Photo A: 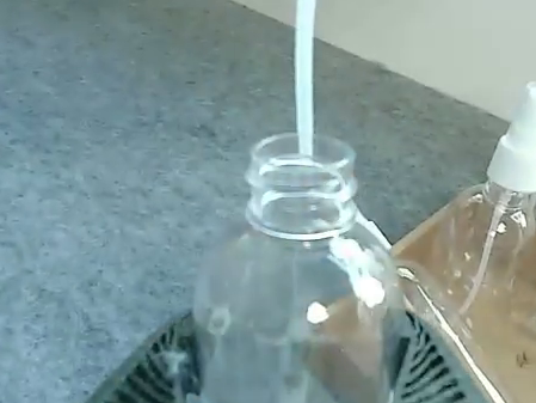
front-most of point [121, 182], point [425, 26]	Point [121, 182]
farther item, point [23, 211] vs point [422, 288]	Point [23, 211]
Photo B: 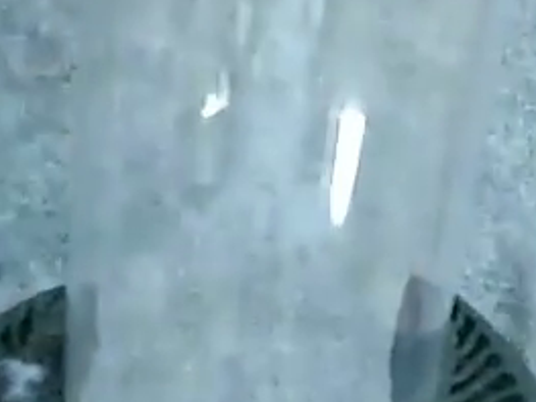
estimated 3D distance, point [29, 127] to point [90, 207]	1.9 cm
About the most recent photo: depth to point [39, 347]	10.5 cm
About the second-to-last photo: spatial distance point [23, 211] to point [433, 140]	30.2 cm
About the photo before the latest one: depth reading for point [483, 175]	40.2 cm
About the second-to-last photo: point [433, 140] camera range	43.1 cm
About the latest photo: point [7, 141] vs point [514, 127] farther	Point [514, 127]
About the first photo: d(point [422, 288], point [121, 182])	21.5 cm
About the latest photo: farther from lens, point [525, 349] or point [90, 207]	Point [525, 349]
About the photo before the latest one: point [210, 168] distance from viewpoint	38.6 cm
